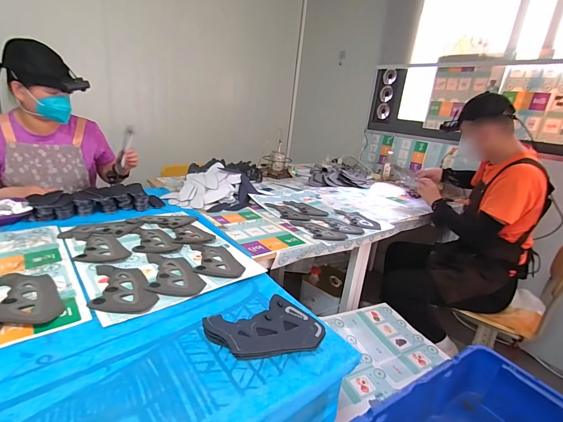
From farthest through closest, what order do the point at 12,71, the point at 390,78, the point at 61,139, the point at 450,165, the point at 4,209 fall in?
the point at 390,78 → the point at 450,165 → the point at 61,139 → the point at 12,71 → the point at 4,209

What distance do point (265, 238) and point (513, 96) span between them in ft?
5.66

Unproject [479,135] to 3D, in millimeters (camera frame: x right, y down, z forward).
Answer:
(853, -325, 1326)

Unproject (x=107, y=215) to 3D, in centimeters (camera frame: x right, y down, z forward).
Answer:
(-61.7, 1.8, 109.4)

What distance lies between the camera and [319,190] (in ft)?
5.71

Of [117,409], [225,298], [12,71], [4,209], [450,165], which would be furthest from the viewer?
[450,165]

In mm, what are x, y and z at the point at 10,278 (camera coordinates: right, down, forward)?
(-592, 148, 672)

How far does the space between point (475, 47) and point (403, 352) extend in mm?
1910

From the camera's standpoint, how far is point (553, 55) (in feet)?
5.23

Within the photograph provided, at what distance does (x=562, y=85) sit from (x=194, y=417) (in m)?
2.16

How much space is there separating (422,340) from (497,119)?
94.3cm

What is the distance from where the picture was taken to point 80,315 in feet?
1.93

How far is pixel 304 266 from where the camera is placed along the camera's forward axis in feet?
7.53

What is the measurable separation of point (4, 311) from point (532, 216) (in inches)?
63.87

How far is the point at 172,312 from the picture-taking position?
0.63 meters

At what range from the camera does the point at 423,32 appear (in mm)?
2180

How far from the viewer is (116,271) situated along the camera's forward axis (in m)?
0.74

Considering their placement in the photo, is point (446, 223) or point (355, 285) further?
point (446, 223)

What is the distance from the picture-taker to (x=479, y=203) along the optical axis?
4.326 feet

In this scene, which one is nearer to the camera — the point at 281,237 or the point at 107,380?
the point at 107,380

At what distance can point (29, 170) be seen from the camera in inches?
48.01

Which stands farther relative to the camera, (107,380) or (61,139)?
(61,139)

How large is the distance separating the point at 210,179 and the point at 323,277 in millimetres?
790
